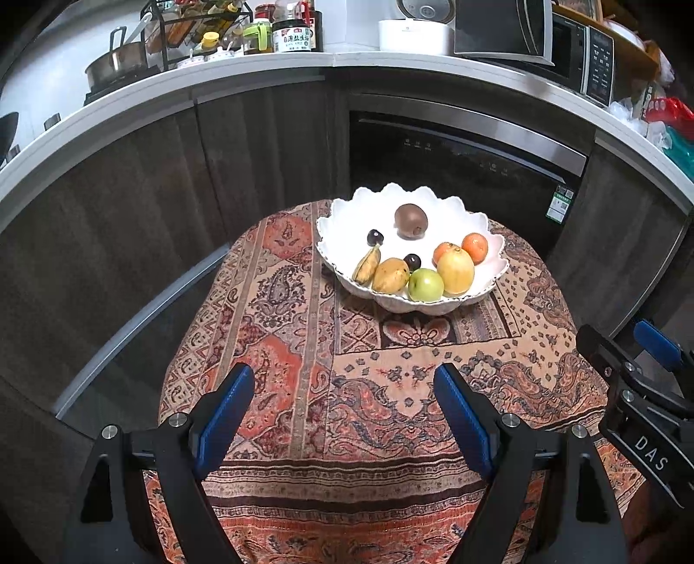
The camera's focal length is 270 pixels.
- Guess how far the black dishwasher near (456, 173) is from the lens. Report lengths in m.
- Looks like 0.547 meters.
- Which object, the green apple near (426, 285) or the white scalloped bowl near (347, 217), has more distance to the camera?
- The white scalloped bowl is further away.
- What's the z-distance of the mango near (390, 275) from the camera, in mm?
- Depth: 327 millimeters.
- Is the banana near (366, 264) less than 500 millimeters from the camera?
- yep
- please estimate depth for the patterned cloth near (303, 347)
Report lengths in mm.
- Roughly 315 millimeters.
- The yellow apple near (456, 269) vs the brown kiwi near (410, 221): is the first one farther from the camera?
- nope
